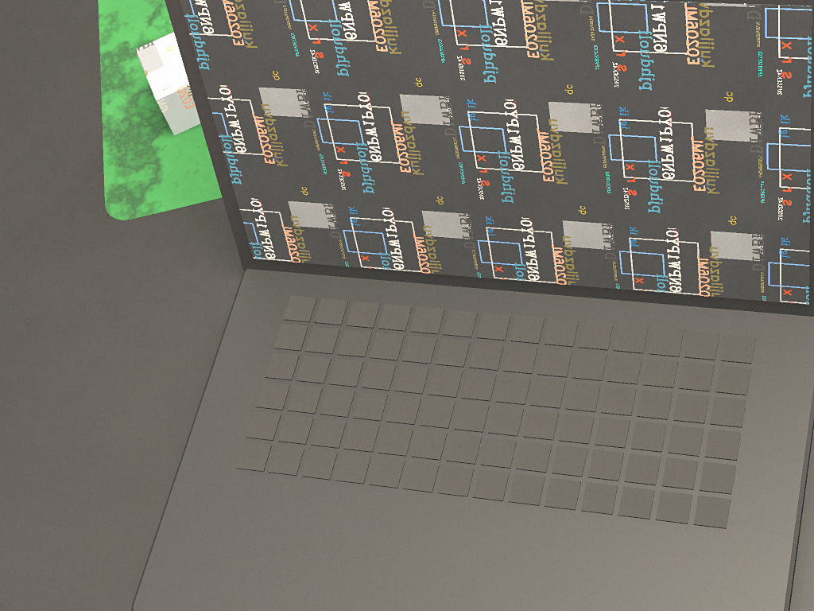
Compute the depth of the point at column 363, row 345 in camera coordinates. 37.5 inches
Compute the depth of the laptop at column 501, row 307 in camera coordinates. 37.3 inches
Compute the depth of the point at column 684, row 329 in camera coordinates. 36.0 inches
